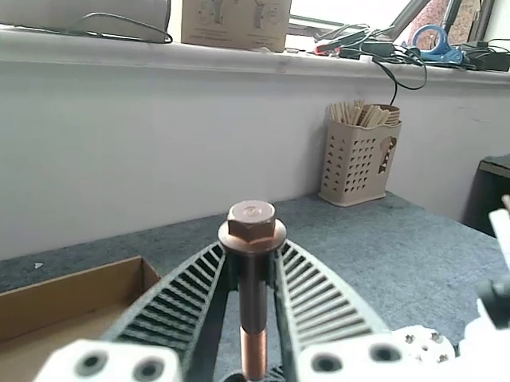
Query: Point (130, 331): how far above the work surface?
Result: roughly 21.6 centimetres
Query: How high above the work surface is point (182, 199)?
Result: roughly 3.9 centimetres
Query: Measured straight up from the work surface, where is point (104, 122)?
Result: roughly 16.8 centimetres
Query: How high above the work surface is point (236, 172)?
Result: roughly 7.3 centimetres
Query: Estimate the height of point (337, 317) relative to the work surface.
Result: roughly 22.2 centimetres
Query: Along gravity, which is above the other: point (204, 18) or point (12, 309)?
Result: point (204, 18)
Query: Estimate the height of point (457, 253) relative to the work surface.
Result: roughly 0.0 centimetres
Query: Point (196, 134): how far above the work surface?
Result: roughly 14.4 centimetres
